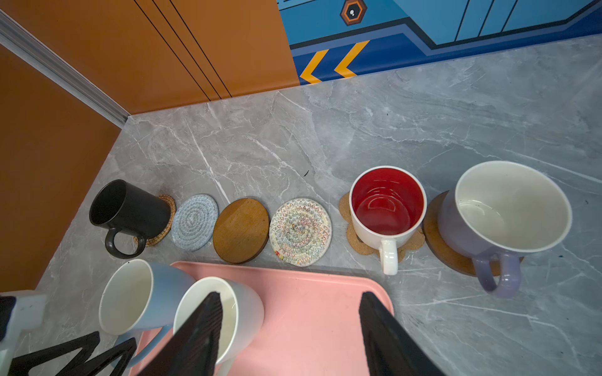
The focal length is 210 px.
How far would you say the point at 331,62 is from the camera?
47.7cm

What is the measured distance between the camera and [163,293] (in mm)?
278

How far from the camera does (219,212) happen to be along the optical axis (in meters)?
0.416

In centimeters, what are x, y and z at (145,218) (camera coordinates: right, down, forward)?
(-27.6, 6.3, 39.3)

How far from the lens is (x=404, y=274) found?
0.286 meters

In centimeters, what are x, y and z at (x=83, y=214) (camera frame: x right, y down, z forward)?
(-53.3, 7.8, 53.5)

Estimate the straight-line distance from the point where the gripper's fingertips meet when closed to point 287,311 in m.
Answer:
0.243

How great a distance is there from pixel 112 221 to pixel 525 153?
2.126 feet

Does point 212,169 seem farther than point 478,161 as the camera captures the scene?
Yes

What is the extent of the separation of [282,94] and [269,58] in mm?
79

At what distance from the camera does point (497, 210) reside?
10.52 inches

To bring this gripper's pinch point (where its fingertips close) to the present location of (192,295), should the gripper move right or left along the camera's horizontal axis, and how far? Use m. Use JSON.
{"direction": "left", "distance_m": 0.121}

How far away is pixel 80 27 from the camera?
1.556 ft

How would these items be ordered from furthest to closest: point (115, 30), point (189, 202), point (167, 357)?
point (115, 30) → point (189, 202) → point (167, 357)

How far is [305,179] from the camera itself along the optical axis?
392 mm

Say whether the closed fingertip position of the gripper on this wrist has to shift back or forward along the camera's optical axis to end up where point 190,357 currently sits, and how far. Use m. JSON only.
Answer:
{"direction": "back", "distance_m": 0.027}

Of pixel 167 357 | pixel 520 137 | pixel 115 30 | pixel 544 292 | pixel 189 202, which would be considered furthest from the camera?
pixel 115 30

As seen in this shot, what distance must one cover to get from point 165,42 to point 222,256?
0.467 meters

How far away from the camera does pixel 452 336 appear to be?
24.6cm

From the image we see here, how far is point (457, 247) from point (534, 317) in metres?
0.099

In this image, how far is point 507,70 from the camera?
0.368 m

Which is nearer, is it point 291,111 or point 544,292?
point 544,292

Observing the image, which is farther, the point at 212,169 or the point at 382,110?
the point at 212,169

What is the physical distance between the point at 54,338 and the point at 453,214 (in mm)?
699

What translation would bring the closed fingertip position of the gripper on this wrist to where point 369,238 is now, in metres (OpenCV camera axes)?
(0.093, 0.014, 0.164)

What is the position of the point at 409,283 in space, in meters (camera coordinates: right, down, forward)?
(0.153, 0.126, 0.280)

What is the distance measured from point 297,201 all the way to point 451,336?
256 millimetres
